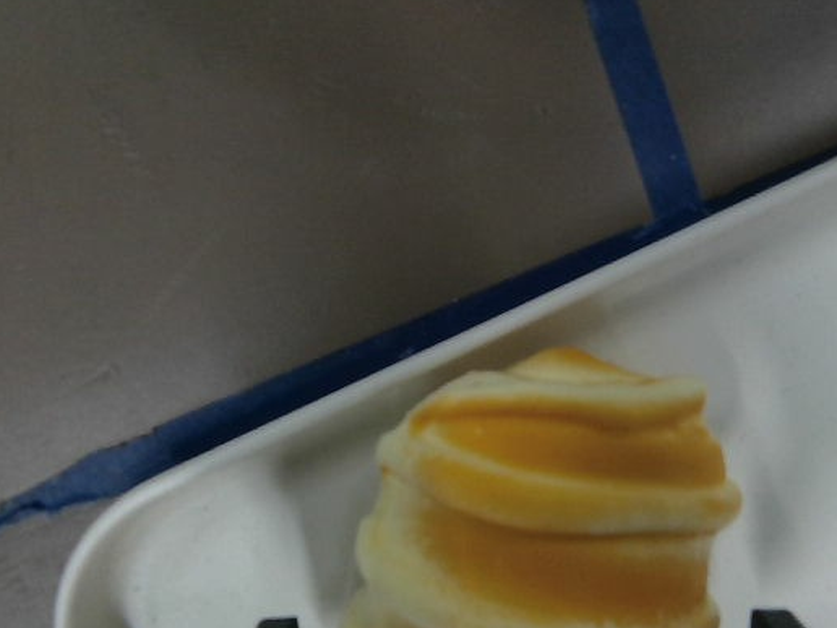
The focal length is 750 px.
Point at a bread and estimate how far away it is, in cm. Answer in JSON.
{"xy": [542, 520], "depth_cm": 11.6}
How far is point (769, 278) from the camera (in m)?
0.154
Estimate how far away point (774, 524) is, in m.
0.165
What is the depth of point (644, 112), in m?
0.146
